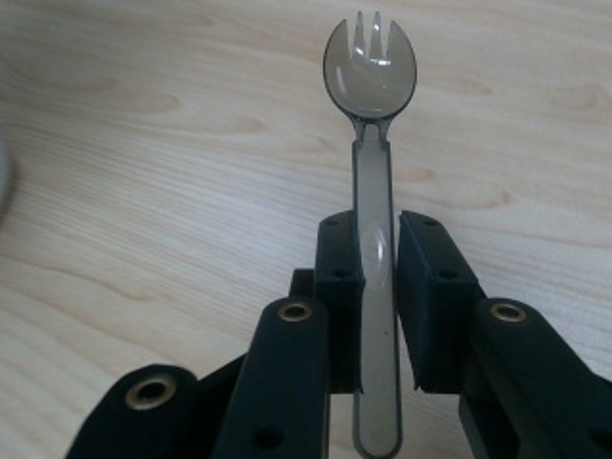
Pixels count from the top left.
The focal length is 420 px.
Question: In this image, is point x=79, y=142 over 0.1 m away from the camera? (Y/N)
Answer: Y

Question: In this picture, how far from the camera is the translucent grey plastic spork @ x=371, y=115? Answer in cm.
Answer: 11.0

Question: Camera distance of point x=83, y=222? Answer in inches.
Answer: 7.5

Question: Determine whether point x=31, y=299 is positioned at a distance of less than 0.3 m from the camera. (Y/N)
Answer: Y

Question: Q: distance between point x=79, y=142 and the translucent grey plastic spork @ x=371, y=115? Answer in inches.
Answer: 6.6

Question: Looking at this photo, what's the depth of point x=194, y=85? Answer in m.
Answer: 0.225

